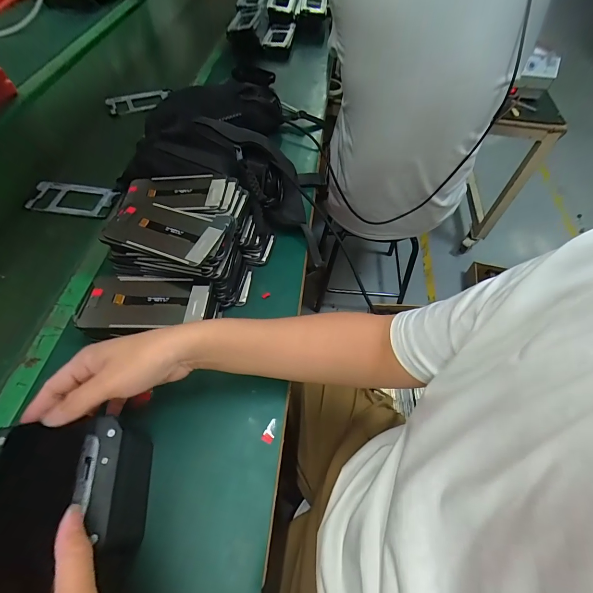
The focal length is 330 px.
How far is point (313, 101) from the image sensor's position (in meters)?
0.797

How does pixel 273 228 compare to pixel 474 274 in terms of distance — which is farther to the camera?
pixel 474 274

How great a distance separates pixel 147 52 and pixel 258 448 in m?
1.522

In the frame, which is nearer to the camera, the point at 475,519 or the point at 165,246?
the point at 475,519

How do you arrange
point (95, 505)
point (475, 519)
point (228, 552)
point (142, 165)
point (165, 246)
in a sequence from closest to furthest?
point (475, 519)
point (95, 505)
point (228, 552)
point (165, 246)
point (142, 165)

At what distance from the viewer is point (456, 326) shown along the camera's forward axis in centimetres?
29.7

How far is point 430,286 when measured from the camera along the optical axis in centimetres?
147.4

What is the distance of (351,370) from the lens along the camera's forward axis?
36.6cm

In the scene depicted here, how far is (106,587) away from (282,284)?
383 mm

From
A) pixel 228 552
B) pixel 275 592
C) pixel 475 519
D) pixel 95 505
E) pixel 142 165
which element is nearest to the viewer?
pixel 475 519

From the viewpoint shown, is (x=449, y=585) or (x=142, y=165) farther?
(x=142, y=165)

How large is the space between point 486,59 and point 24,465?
906 mm

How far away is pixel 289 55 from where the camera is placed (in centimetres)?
89.2

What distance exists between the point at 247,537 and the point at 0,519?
29.8 cm

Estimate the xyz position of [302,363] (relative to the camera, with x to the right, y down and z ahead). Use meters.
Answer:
(0.007, 0.074, 0.362)

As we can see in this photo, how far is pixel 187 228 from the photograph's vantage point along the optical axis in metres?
0.423

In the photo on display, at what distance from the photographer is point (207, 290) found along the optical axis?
1.357 ft

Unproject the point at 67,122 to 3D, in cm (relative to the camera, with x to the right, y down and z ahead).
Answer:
(-54.6, -41.5, 78.0)

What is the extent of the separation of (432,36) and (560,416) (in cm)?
43.2

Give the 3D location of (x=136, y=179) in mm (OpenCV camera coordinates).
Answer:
(-249, -181, 509)

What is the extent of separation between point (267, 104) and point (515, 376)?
2.104ft

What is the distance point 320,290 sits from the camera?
135.3cm

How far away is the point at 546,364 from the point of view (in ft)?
0.704
